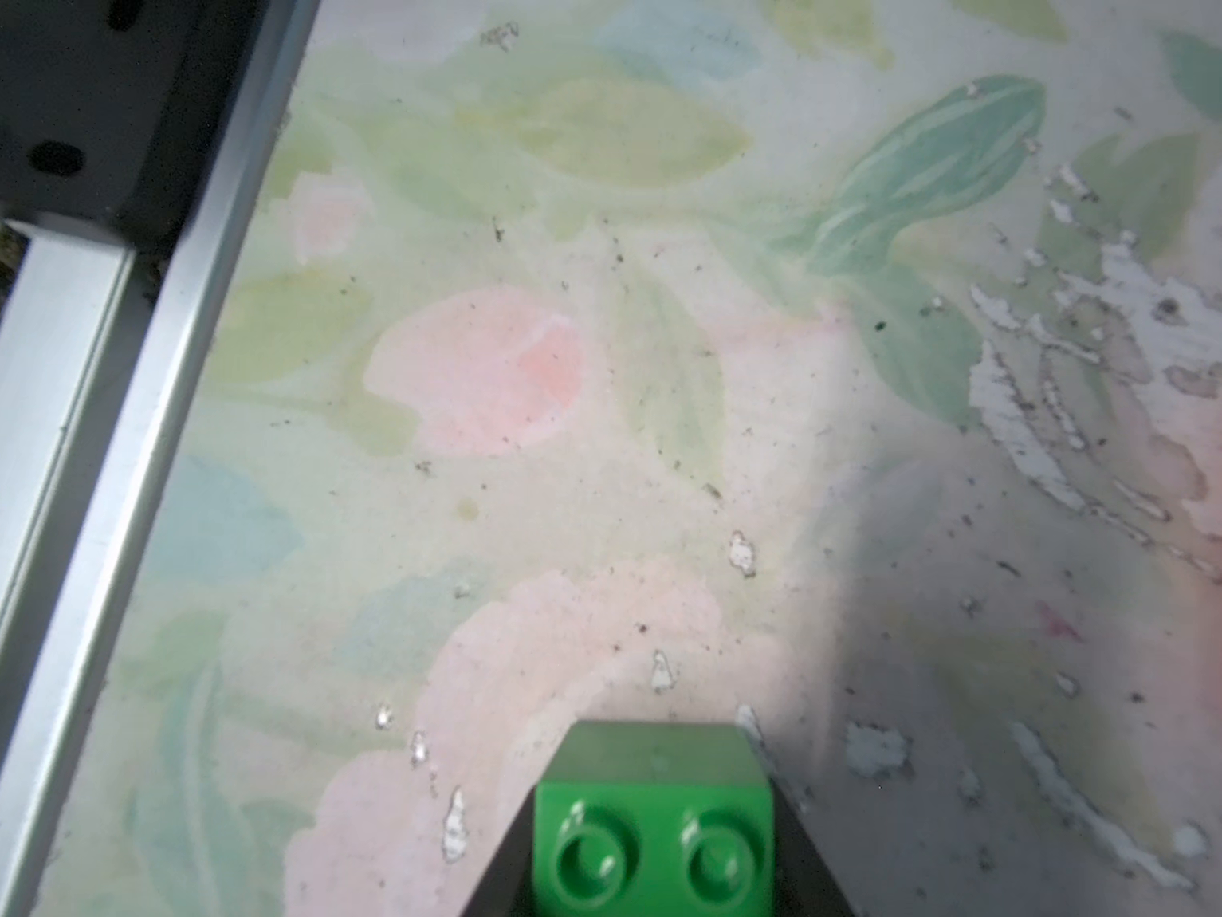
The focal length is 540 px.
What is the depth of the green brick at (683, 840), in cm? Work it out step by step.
Actual span ~ 3.1 cm
Opposite edges: (534, 837), (774, 843)
Span in pixels = sqrt((774 - 534)**2 + (843 - 837)**2) = 240 px
Distance from the camera = focal length * actual span / span in pixels = 540 * 3.1 / 240 = 7.0 cm
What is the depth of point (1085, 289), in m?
0.113
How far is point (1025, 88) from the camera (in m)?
0.119
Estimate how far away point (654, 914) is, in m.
0.069
